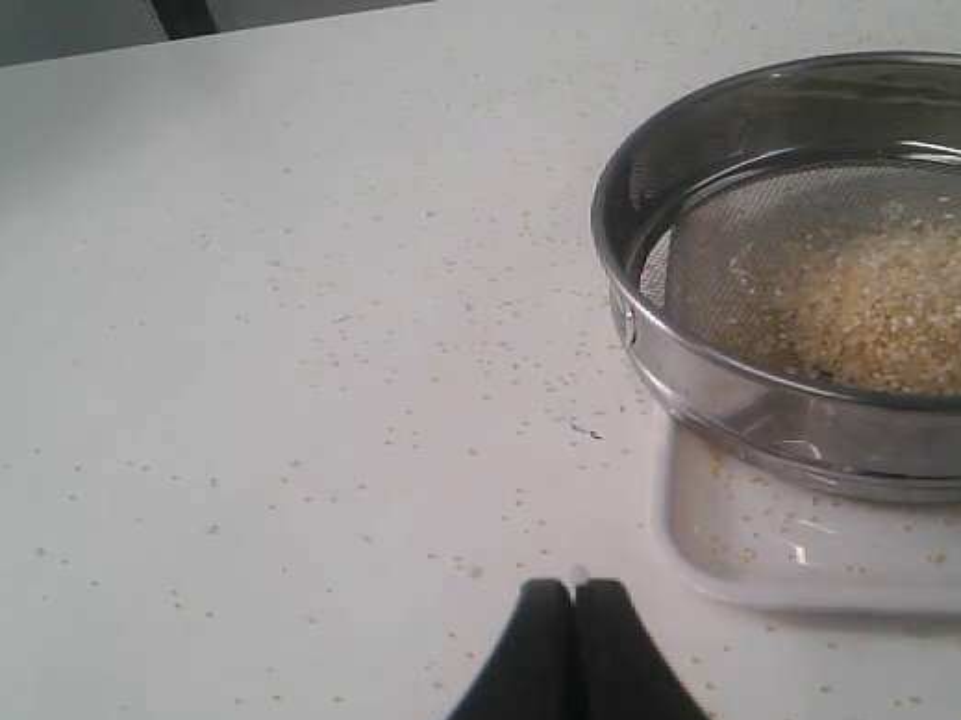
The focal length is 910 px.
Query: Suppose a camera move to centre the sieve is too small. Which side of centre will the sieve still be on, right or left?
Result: right
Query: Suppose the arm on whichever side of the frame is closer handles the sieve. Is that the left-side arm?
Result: no
